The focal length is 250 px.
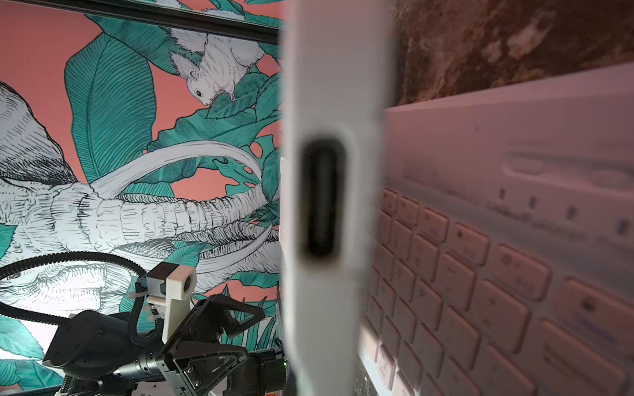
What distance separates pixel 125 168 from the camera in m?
0.66

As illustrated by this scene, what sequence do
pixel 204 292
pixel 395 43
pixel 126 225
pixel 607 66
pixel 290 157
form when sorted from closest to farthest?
1. pixel 290 157
2. pixel 607 66
3. pixel 395 43
4. pixel 126 225
5. pixel 204 292

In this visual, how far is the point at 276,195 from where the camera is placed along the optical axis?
0.79 metres

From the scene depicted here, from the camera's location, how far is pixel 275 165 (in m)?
0.77

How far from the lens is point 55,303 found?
68.2 cm

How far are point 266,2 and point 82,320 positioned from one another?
0.60 meters

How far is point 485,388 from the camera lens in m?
0.07

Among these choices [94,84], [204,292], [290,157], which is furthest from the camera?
[204,292]

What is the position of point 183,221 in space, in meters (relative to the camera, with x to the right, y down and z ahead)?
(-0.399, 0.066, 0.733)

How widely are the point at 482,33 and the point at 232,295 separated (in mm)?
885

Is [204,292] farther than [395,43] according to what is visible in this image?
Yes

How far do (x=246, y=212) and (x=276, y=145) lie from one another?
218mm

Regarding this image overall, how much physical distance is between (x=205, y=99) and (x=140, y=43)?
179mm

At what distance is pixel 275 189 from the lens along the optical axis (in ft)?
2.59

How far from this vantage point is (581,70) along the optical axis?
8.5 cm

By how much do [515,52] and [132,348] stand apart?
1.465ft

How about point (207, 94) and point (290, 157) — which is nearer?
point (290, 157)

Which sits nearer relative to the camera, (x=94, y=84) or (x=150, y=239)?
(x=94, y=84)

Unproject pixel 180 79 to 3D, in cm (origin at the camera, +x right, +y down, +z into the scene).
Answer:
(-36.0, -29.0, 65.7)

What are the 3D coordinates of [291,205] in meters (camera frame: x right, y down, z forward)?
(-0.006, 0.002, 0.062)

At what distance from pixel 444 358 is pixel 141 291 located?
13.26 inches

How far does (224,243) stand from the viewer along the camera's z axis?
781 mm

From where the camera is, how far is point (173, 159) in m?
0.69
